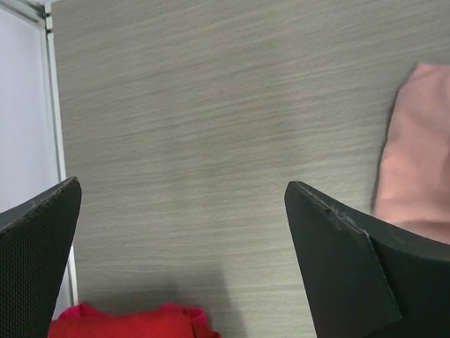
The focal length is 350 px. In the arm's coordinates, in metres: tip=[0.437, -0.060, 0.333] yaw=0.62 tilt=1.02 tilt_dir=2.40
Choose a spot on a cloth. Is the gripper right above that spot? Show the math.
Cloth: pixel (425, 197)
Spot straight below the gripper: (265, 182)
Offset right in the image ~ 0.181 m
Offset up in the image ~ -0.018 m
Image right, in the arm's axes = (cos(yaw), sin(yaw)) = (cos(0.62), sin(0.62)) = (0.814, 0.581)
Image up, in the arm's axes = (-sin(yaw), cos(yaw)) = (-0.581, 0.814)
Move = offset right * image right + offset up * image up = 0.181 * (0.814, 0.581) + (-0.018) * (-0.581, 0.814) = (0.158, 0.091) m
New position = tip + move = (0.437, -0.060) + (0.158, 0.091) = (0.595, 0.031) m
Distance to move = sqrt(0.158**2 + 0.091**2) = 0.182 m
Lined up (within 0.02 m)? 0.182 >= 0.02, so no
